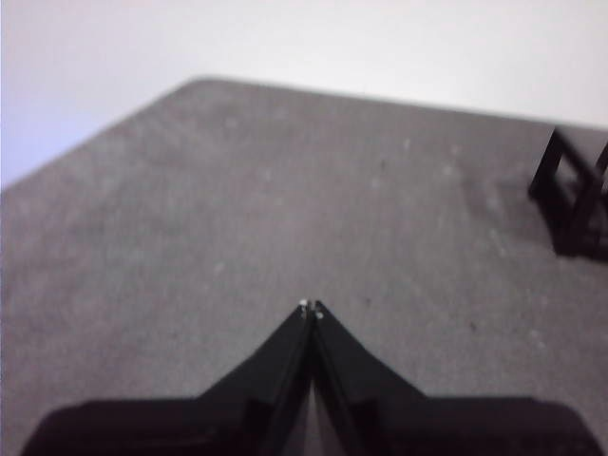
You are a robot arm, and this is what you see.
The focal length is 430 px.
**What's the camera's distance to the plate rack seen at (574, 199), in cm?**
38.0 centimeters

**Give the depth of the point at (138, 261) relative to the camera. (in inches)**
12.9 inches

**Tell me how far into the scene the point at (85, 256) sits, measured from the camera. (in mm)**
328 millimeters

